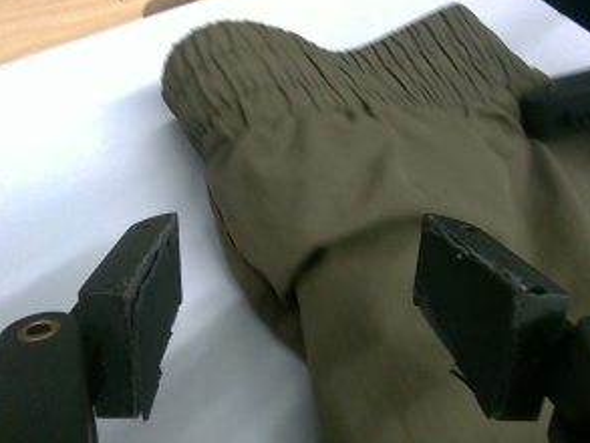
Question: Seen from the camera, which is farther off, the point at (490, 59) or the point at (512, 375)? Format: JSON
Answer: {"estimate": "point at (490, 59)"}

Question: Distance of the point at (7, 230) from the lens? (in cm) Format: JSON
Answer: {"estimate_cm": 13.8}

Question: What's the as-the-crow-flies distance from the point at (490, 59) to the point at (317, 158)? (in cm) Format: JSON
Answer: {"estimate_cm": 12.8}

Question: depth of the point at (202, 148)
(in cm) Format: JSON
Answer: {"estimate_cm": 17.0}

